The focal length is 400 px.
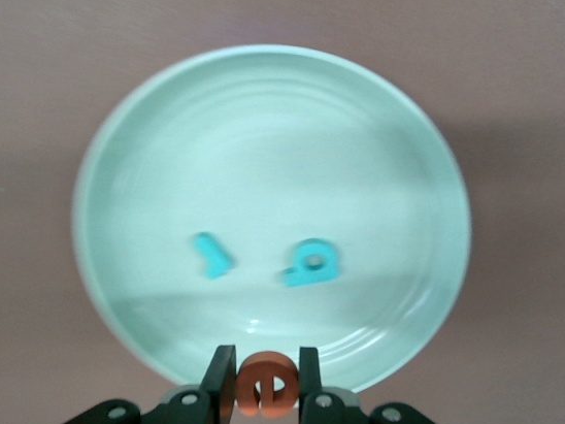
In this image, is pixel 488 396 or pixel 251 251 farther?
pixel 488 396

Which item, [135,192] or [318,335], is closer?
[135,192]

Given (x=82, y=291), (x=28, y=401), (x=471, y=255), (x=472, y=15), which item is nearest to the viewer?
(x=472, y=15)

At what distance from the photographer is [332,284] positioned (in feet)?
0.755

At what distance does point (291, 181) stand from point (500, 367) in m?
0.183

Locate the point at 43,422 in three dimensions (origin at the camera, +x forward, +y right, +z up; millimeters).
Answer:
(283, -171, -150)

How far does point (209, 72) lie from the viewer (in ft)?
0.615

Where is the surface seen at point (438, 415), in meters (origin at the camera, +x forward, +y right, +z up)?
(0.263, 0.107, -0.139)

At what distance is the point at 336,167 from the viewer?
21.0cm

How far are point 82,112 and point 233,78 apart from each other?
8.5cm

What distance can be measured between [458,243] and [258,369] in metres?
0.119

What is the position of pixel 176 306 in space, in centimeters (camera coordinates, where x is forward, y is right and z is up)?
(23.8, -6.3, -5.7)

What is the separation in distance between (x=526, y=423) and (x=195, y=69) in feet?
1.000

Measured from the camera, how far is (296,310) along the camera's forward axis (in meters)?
0.236

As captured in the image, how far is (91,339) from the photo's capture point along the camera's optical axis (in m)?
0.259

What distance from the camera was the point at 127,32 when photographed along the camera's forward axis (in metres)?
0.201

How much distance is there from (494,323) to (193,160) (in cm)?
20.4

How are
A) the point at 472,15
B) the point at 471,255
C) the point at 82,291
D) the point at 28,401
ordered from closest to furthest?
the point at 472,15 < the point at 471,255 < the point at 82,291 < the point at 28,401

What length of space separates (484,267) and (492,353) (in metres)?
0.062

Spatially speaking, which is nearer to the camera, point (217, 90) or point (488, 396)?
point (217, 90)

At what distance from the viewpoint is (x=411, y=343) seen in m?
0.219

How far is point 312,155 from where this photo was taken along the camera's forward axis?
20.9 centimetres

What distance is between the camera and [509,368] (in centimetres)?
24.9
